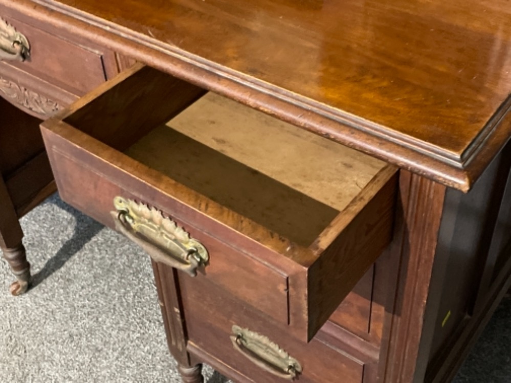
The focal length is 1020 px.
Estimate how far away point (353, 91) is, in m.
0.93
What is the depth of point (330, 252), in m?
0.88
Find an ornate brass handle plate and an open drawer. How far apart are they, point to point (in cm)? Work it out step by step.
Ornate brass handle plate: at (158, 235), depth ~ 97.2 cm
Open drawer: at (225, 193), depth ~ 104.2 cm
Gap in the image plane ~ 7.4 cm
Depth gap = 104.2 - 97.2 = 7.0 cm
Distance = sqrt(gap in the image plane**2 + depth gap**2) = sqrt(7.4**2 + 7.0**2) = 10.2 cm
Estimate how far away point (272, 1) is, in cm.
107.1
